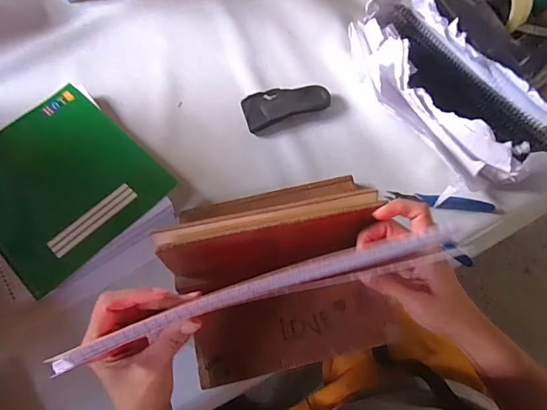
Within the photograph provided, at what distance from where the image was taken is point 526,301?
1.180 m

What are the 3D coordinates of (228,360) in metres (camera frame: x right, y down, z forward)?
(-0.045, 0.156, 0.395)

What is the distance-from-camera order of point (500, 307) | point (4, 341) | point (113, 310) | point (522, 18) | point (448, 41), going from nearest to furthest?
point (113, 310) < point (4, 341) < point (522, 18) < point (448, 41) < point (500, 307)

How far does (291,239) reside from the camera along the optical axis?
368mm

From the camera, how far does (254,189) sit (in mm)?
511

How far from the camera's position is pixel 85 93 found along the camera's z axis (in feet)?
1.904

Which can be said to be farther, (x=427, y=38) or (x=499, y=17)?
(x=427, y=38)

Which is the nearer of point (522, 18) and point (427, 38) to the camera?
point (522, 18)

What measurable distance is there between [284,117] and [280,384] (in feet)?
3.002

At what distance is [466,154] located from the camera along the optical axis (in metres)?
0.463

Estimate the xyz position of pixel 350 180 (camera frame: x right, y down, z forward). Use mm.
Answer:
(95, -29, 483)

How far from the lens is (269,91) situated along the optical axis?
22.31 inches

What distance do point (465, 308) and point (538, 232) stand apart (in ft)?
3.706

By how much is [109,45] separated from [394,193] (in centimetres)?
48.9

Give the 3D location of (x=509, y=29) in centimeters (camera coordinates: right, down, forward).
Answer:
(30.4, -22.5, 50.4)

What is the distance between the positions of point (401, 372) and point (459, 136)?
30.3 cm

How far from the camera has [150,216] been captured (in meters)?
0.483

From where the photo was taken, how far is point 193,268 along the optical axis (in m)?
0.378

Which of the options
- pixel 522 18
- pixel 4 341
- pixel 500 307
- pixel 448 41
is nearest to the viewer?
pixel 4 341

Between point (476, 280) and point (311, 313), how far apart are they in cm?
101.1

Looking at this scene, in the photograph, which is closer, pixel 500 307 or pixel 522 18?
pixel 522 18

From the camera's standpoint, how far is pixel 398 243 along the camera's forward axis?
0.301 meters

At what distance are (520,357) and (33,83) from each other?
71.7 centimetres
